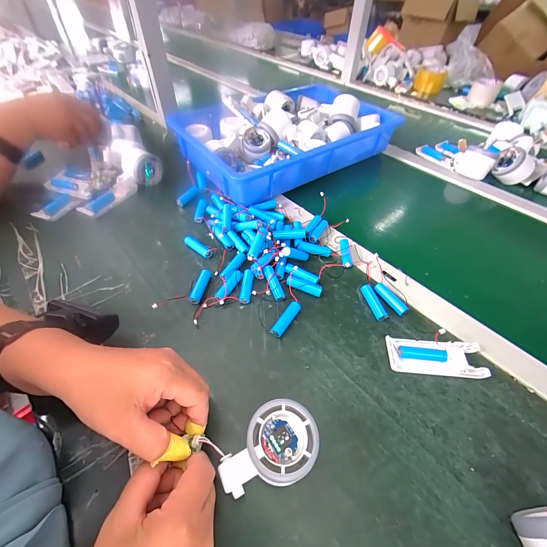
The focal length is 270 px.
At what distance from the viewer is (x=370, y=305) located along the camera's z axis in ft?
1.17

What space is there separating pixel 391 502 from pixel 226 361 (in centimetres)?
20.0

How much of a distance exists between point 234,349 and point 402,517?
8.45 inches

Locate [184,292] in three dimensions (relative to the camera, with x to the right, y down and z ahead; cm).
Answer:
(-12.0, 2.5, 36.7)

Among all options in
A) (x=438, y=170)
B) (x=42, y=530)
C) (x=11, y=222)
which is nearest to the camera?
(x=42, y=530)

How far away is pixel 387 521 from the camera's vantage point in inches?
8.91

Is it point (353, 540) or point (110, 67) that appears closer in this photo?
point (353, 540)

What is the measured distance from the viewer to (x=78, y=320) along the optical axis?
27.3 cm

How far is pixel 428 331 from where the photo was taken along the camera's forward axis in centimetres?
34.1

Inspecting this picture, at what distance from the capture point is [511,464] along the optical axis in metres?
0.25

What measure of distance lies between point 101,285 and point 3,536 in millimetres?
263

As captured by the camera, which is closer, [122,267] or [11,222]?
[122,267]

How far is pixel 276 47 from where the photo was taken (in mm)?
1214

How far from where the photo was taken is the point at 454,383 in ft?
0.99

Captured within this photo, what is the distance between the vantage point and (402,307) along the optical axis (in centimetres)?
34.9

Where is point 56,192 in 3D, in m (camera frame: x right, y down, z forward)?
(-0.391, -0.146, 0.488)

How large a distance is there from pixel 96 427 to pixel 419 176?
0.69 meters

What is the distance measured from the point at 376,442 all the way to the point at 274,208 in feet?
1.18

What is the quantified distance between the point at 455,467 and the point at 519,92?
1.07 meters

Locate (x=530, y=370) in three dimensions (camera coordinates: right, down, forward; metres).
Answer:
(0.291, 0.110, 0.307)

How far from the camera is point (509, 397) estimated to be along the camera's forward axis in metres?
0.29

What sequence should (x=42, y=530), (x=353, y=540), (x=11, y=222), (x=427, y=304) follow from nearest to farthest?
(x=42, y=530), (x=353, y=540), (x=427, y=304), (x=11, y=222)

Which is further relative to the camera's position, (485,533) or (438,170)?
(438,170)
